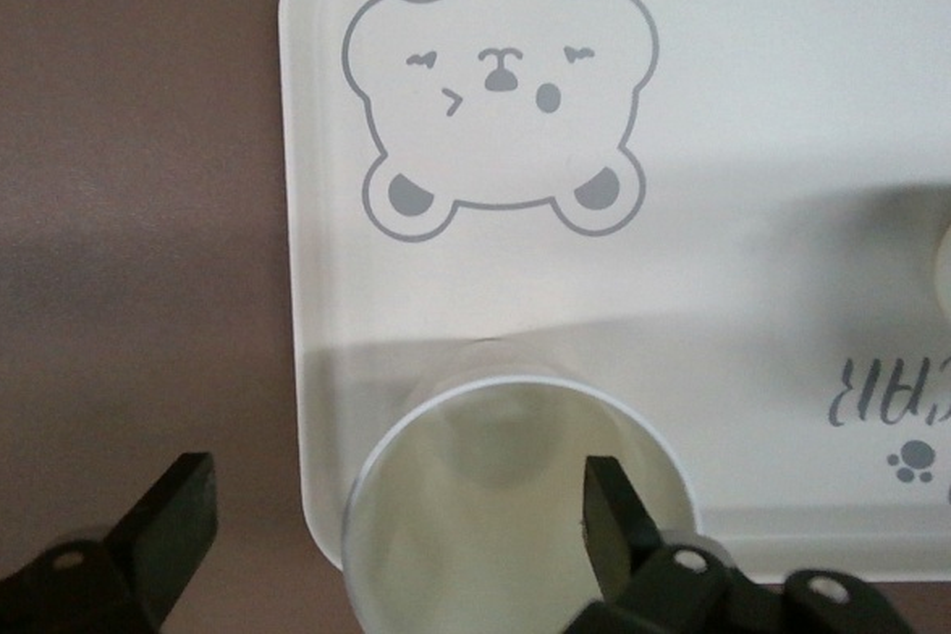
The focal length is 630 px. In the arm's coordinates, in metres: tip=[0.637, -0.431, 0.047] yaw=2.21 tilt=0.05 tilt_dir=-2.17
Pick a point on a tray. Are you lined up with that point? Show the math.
Tray: pixel (757, 52)
Going straight down, the gripper lands at: (406, 450)
Gap right in the picture ≈ 0.116 m
Gap up in the picture ≈ 0.124 m
Picture right, in the arm's axes = (cos(yaw), sin(yaw)) = (cos(2.21), sin(2.21)) = (-0.597, 0.803)
Picture up, in the arm's axes = (-sin(yaw), cos(yaw)) = (-0.803, -0.597)
Move = gap right * picture right + gap up * picture up = 0.116 * (-0.597, 0.803) + 0.124 * (-0.803, -0.597) = (-0.169, 0.019) m
New position = tip + move = (0.637, -0.431) + (-0.169, 0.019) = (0.468, -0.412) m
Length of the move = sqrt((-0.169)^2 + 0.019^2) = 0.170 m
Lined up (within 0.02 m)? 0.170 >= 0.02, so no
